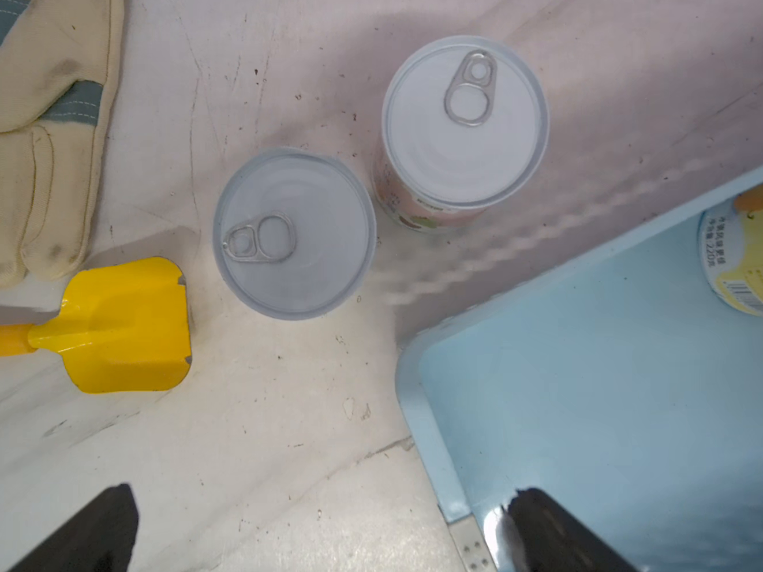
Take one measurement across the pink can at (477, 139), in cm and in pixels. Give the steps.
Actual size ~ 7.4 cm
Edge pixels: (382, 122), (544, 151)
Size in the image = sqrt((544 - 382)**2 + (151 - 122)**2) = 165 px
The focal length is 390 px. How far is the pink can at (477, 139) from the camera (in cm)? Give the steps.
Distance = focal length * actual size / size in the image = 390 * 7.4 / 165 = 17.5 cm
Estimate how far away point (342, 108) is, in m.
0.240
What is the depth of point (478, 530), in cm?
14.5
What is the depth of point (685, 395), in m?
0.225
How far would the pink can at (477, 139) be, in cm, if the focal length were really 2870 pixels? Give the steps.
Distance = focal length * actual size / size in the image = 2870 * 7.4 / 165 = 128.7 cm
